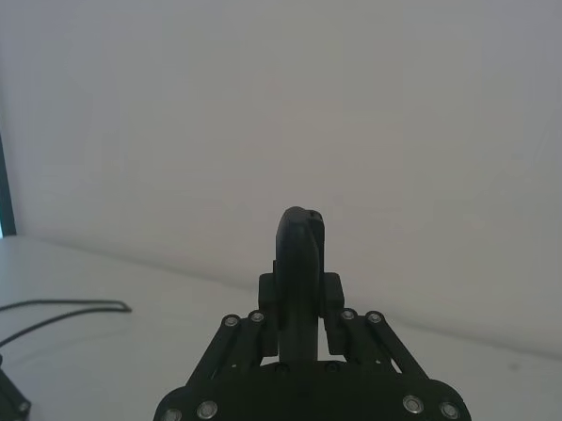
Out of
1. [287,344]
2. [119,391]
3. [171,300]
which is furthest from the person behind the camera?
[171,300]

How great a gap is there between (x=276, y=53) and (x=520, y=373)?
492 millimetres

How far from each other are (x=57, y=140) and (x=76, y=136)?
0.044 meters

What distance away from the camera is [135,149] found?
589mm

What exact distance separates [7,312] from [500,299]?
0.632 meters

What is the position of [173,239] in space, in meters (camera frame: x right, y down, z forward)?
(-0.177, 0.048, 0.614)

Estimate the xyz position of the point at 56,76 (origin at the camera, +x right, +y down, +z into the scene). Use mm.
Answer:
(-365, -218, 599)

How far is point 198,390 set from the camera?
105mm

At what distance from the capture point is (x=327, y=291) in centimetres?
15.9

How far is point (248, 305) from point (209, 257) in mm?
115

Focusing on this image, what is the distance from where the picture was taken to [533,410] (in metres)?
0.377

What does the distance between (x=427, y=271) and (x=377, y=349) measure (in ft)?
1.317

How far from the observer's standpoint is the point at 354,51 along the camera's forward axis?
1.473 ft

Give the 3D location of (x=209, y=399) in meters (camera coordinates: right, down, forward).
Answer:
(-0.020, 0.052, 0.102)

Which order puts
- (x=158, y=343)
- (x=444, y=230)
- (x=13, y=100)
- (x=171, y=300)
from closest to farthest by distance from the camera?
1. (x=158, y=343)
2. (x=444, y=230)
3. (x=171, y=300)
4. (x=13, y=100)

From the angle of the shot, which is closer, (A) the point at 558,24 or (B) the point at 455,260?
(A) the point at 558,24

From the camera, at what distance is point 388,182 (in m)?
0.480

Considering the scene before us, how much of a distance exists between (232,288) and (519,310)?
399mm

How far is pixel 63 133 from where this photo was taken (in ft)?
2.050

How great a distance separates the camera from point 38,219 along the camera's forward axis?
27.49 inches

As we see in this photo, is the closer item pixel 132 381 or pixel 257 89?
pixel 132 381

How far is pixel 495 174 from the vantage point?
17.26 inches

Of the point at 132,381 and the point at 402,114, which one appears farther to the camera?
the point at 402,114
